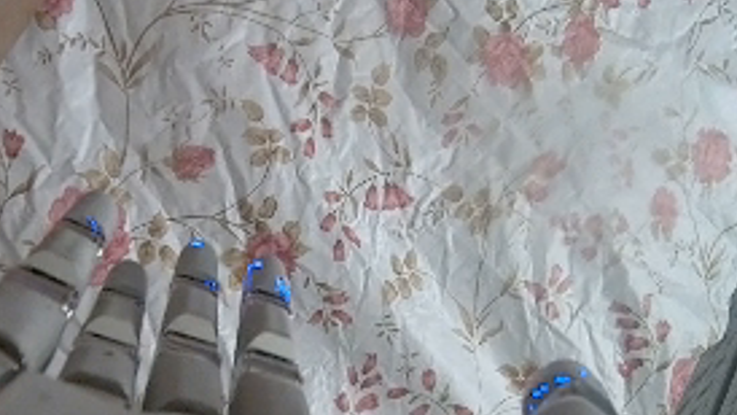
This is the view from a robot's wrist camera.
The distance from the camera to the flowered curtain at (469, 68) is 67.0 cm.
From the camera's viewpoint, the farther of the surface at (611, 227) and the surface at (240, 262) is the surface at (611, 227).
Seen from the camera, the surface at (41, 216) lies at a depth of 49.9 cm.
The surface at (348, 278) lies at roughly 61.2 cm from the camera.
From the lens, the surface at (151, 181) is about 55.4 cm away.
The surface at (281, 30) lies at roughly 60.3 cm from the camera.
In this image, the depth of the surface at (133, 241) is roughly 53.7 cm.
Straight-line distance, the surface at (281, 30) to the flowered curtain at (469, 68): 20.1 cm.
